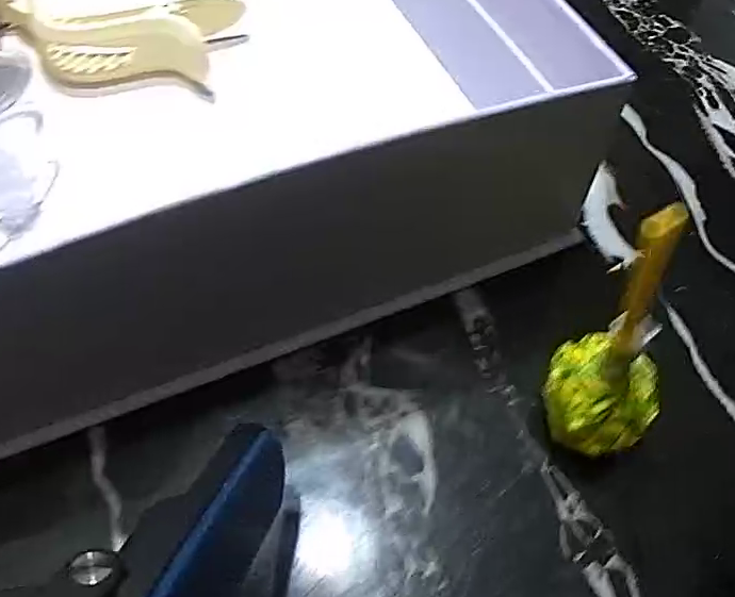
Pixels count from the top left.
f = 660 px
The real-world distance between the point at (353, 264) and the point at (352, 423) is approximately 36 mm.
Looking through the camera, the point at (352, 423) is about 147 mm away.
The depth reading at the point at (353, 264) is 139 mm.
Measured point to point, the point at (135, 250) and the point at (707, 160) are 180 mm apart.
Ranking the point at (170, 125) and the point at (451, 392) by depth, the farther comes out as the point at (170, 125).
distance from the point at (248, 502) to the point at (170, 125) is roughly 129 mm
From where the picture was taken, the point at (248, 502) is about 106 mm away.
